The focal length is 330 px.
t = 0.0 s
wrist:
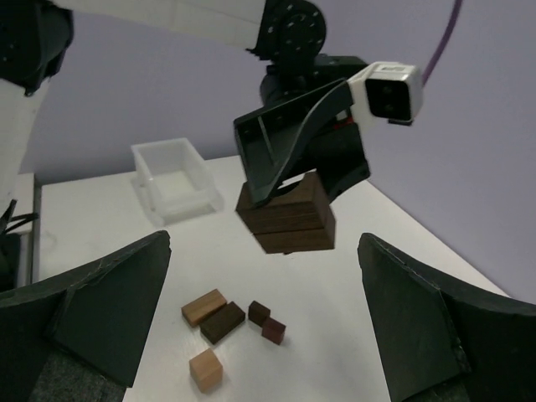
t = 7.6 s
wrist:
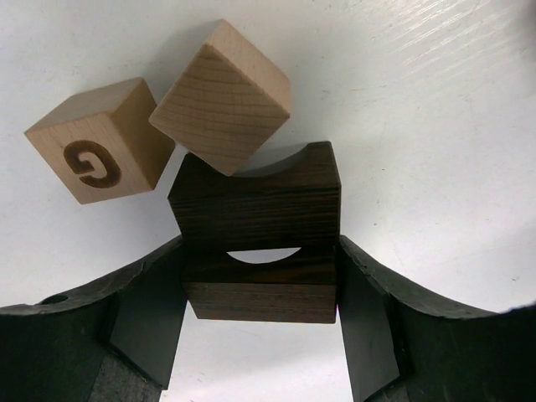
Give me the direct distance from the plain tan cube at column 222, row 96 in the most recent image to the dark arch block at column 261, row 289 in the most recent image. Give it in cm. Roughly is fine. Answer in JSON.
{"value_cm": 7}

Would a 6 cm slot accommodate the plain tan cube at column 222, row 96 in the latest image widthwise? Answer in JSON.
{"value": true}

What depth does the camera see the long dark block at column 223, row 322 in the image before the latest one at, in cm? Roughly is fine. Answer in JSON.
{"value_cm": 45}

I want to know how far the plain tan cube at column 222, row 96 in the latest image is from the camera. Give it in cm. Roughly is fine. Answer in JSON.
{"value_cm": 9}

